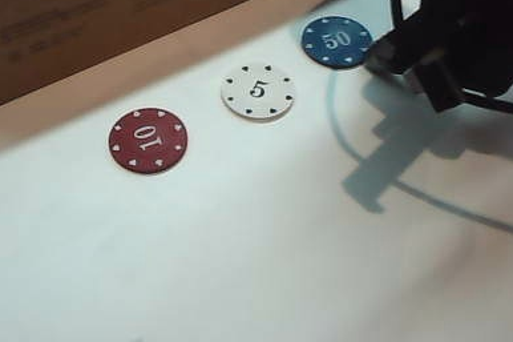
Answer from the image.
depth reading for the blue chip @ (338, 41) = 330 mm
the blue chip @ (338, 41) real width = 36 mm
